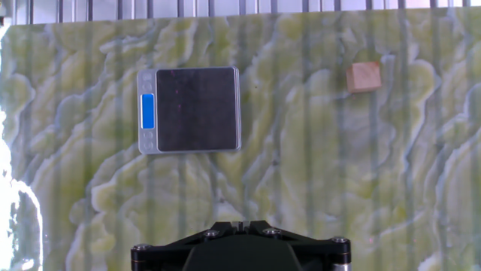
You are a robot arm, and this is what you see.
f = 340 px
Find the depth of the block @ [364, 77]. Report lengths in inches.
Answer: Approximately 15.7 in
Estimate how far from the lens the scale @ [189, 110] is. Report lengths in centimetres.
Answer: Approximately 41.9 cm
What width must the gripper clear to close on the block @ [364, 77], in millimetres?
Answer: Approximately 37 mm
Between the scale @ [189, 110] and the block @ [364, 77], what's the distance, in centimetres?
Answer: Approximately 21.1 cm
